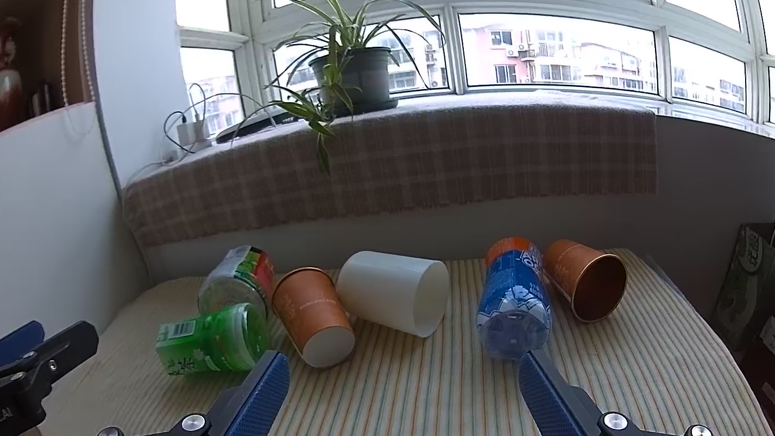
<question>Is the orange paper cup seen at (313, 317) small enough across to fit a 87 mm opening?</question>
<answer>Yep.</answer>
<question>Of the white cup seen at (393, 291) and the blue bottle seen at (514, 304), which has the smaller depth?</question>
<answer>The blue bottle is in front.</answer>
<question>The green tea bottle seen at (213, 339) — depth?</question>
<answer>I'd estimate 265 mm.</answer>
